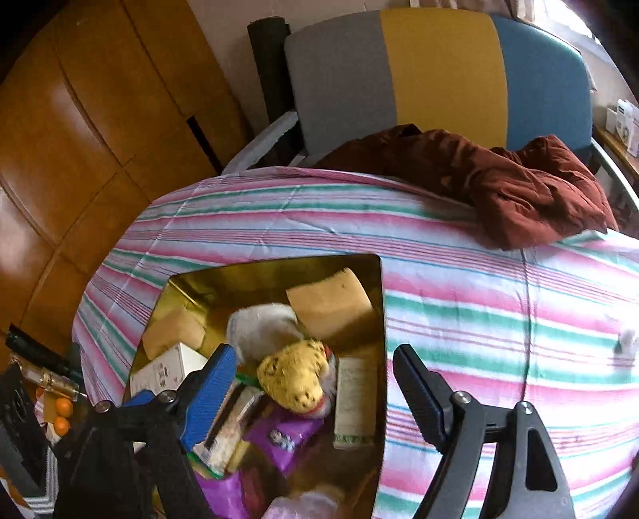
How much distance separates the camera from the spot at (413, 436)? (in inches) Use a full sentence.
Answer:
The distance from the camera to the spot at (413, 436) is 6.2 in.
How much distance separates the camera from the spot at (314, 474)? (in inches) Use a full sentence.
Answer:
The distance from the camera to the spot at (314, 474) is 6.3 in.
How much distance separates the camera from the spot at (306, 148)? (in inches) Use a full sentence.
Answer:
The distance from the camera to the spot at (306, 148) is 34.9 in.
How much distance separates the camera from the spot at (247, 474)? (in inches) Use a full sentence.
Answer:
The distance from the camera to the spot at (247, 474) is 6.7 in.
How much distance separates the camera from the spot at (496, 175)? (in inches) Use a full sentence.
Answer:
The distance from the camera to the spot at (496, 175) is 8.4 in.
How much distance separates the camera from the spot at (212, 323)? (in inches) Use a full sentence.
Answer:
The distance from the camera to the spot at (212, 323) is 11.3 in.
